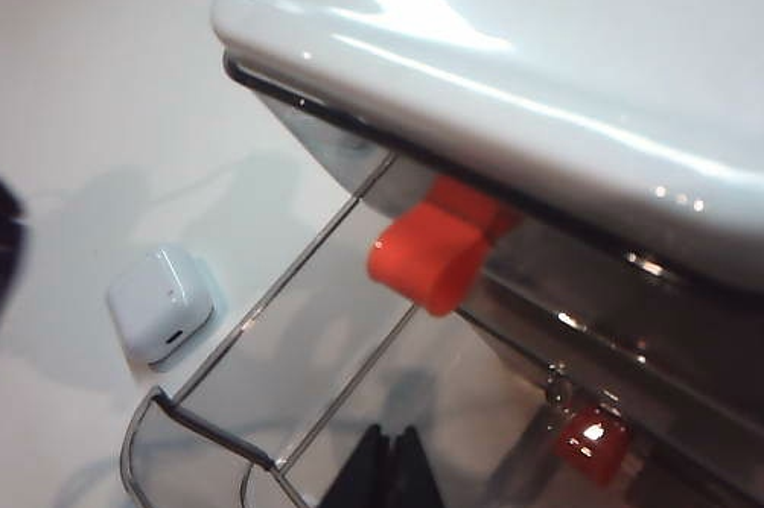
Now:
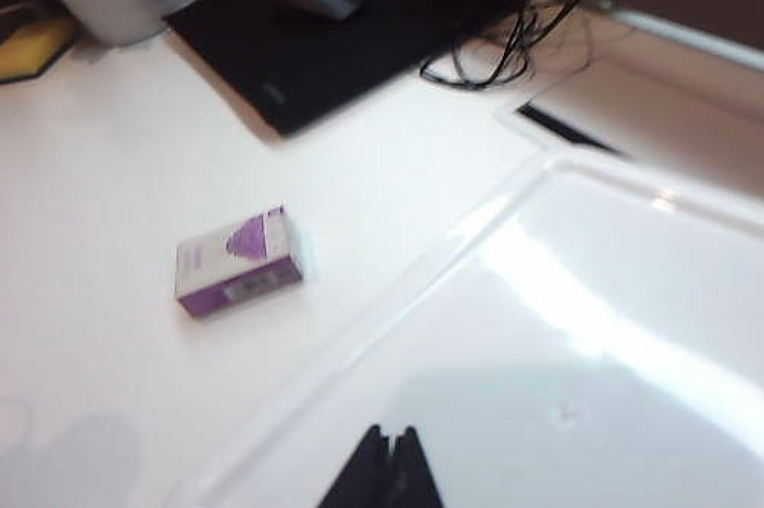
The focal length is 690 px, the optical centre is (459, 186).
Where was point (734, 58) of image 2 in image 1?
out of view
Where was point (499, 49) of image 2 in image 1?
out of view
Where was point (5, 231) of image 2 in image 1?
[78, 54]
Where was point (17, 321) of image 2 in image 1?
[102, 119]
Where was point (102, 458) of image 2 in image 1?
[202, 206]
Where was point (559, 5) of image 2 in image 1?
out of view
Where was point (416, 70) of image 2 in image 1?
out of view
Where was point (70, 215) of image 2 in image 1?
[136, 26]
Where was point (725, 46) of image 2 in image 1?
out of view
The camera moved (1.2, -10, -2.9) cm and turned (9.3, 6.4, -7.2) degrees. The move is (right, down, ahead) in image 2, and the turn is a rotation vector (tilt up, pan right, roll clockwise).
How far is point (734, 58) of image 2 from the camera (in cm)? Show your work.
In image 1: out of view, so can't triangulate
Depth by eye: about 52.3 cm
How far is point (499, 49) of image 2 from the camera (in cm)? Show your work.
In image 1: out of view, so can't triangulate
Depth by eye: about 62.1 cm
